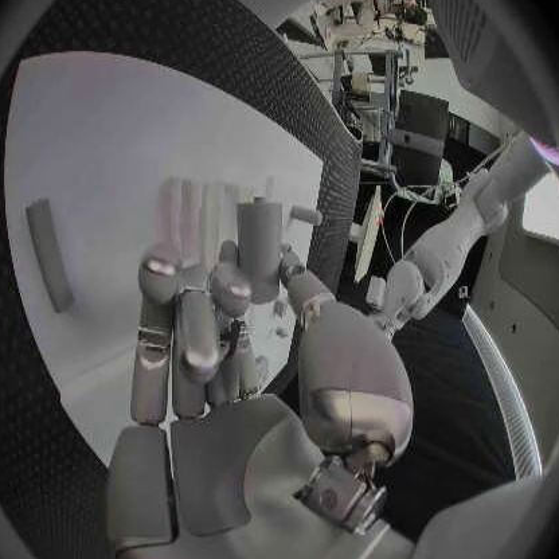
<question>Measure how far the spot at pixel (274, 367) and the spot at pixel (372, 293) are from each other. Use millimetres. No need to be exact. Just the number.</question>
<answer>244</answer>
<question>Say which is more distant from the camera: the spot at pixel (372, 293) or the spot at pixel (221, 207).</question>
<answer>spot at pixel (372, 293)</answer>
<question>Which of the two, the spot at pixel (180, 124) or the spot at pixel (225, 155), is further from the camera?</question>
<answer>spot at pixel (225, 155)</answer>
